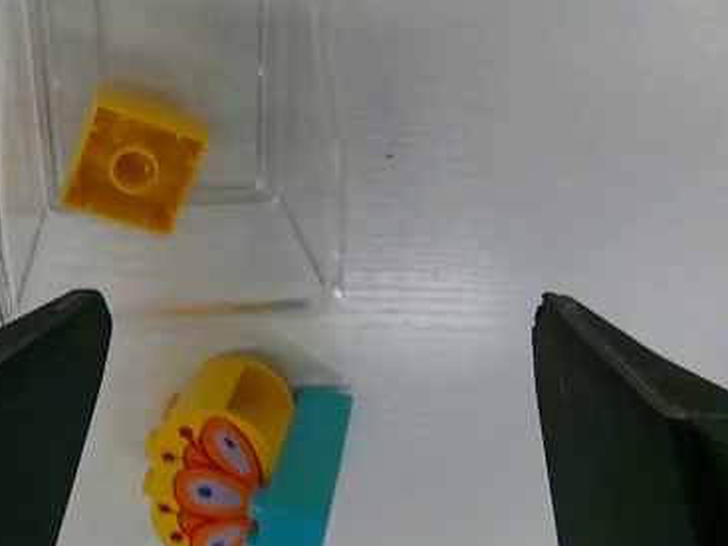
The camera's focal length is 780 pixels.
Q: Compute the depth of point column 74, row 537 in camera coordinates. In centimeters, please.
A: Around 28.8 cm
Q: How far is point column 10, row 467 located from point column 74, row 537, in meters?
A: Around 0.199 m
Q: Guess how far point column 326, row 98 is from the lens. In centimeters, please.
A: Around 23.9 cm
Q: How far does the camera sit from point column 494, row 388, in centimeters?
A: Around 31.1 cm
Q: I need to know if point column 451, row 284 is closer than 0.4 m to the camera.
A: Yep
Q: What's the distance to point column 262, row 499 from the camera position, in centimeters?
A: Around 23.3 cm
